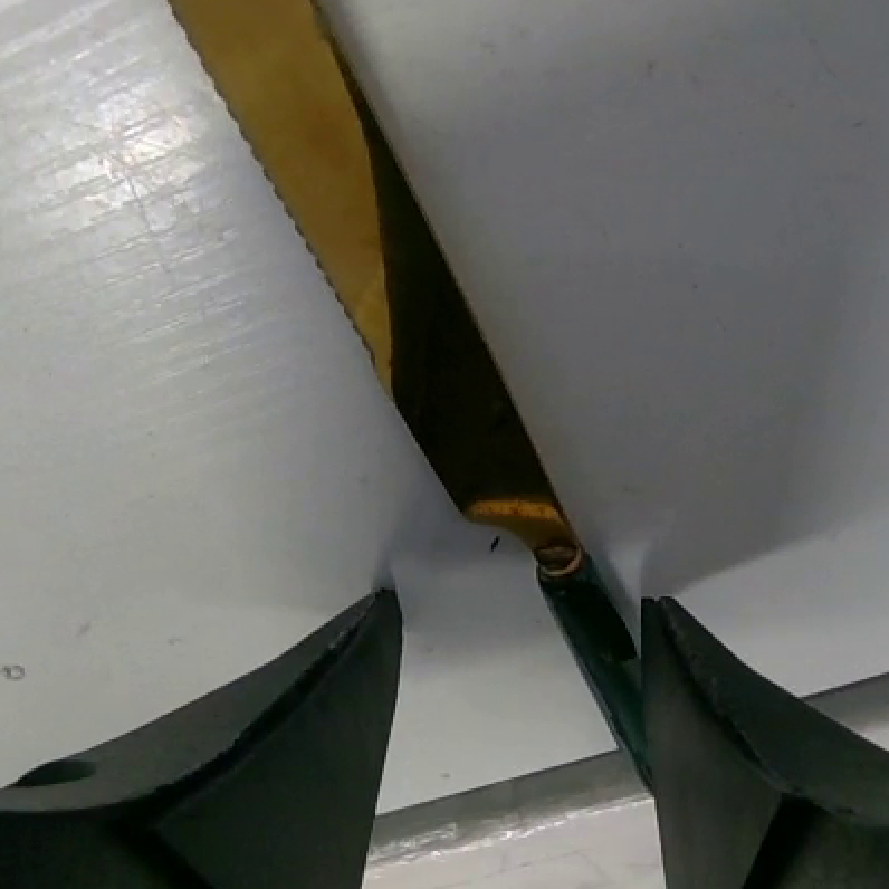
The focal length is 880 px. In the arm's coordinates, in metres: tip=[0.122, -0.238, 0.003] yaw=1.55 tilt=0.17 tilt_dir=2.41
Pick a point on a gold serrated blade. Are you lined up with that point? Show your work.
Gold serrated blade: pixel (320, 186)
Spot straight below the gripper: (515, 602)
Gap right in the picture ≈ -0.020 m
Gap up in the picture ≈ 0.076 m
Picture right, in the arm's axes = (cos(yaw), sin(yaw)) = (cos(1.55), sin(1.55)) = (0.021, 1.000)
Picture up, in the arm's axes = (-sin(yaw), cos(yaw)) = (-1.000, 0.021)
Move = gap right × picture right + gap up × picture up = -0.020 × (0.021, 1.000) + 0.076 × (-1.000, 0.021) = (-0.076, -0.018) m
Target = tip + move = (0.122, -0.238) + (-0.076, -0.018) = (0.046, -0.256) m
Length of the move = √((-0.076)² + (-0.018)²) = 0.078 m
Lined up (within 0.02 m)? 0.078 ≥ 0.02, so no
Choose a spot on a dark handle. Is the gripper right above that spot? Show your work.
Dark handle: pixel (599, 657)
Spot straight below the gripper: (515, 602)
Gap right in the picture ≈ 0.014 m
Gap up in the picture ≈ -0.012 m
Picture right, in the arm's axes = (cos(yaw), sin(yaw)) = (cos(1.55), sin(1.55)) = (0.021, 1.000)
Picture up, in the arm's axes = (-sin(yaw), cos(yaw)) = (-1.000, 0.021)
Move = gap right × picture right + gap up × picture up = 0.014 × (0.021, 1.000) + (-0.012) × (-1.000, 0.021) = (0.012, 0.014) m
Target = tip + move = (0.122, -0.238) + (0.012, 0.014) = (0.134, -0.224) m
Length of the move = √(0.012² + 0.014²) = 0.018 m
Lined up (within 0.02 m)? 0.018 < 0.02, so yes
